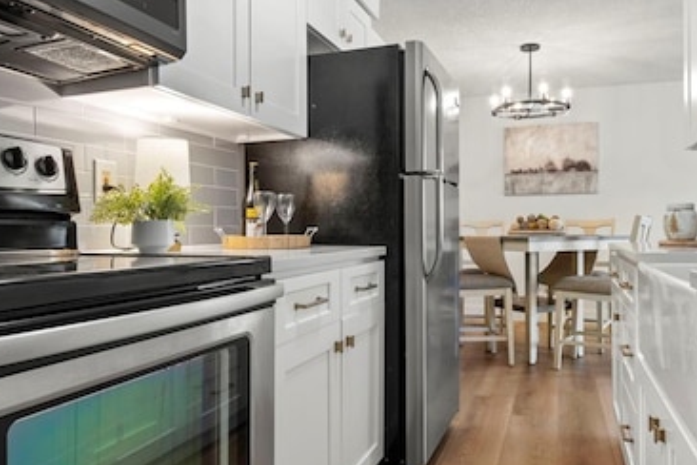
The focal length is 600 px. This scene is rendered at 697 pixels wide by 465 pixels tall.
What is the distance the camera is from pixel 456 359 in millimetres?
2733

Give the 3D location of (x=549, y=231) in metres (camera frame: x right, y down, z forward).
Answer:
(1.56, -0.01, 4.56)

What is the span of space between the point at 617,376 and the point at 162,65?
90.4 inches

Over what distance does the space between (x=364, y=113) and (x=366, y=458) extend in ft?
4.11

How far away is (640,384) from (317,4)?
1.83 meters

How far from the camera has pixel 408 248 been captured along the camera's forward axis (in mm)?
2224

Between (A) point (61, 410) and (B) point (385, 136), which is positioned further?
(B) point (385, 136)

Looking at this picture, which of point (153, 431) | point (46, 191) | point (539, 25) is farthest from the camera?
point (539, 25)

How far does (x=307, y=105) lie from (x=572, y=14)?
2.65 meters

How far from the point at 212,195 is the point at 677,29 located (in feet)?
12.7

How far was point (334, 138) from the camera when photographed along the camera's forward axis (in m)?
2.34

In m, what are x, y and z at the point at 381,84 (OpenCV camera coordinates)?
(0.13, -0.56, 2.26)

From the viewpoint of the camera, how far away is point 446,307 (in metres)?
2.58

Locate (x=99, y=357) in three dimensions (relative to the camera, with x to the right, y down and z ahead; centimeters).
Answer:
(-35, 18, 87)

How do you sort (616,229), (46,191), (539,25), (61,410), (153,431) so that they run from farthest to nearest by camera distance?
(616,229)
(539,25)
(46,191)
(153,431)
(61,410)

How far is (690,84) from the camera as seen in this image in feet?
8.45

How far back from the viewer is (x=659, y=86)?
590 centimetres

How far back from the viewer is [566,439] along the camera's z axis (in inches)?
107

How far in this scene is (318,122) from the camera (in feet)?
7.79

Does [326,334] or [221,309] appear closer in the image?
[221,309]

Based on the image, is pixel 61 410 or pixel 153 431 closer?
pixel 61 410

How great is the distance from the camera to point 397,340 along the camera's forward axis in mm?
2252

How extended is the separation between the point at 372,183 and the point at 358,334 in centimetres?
59
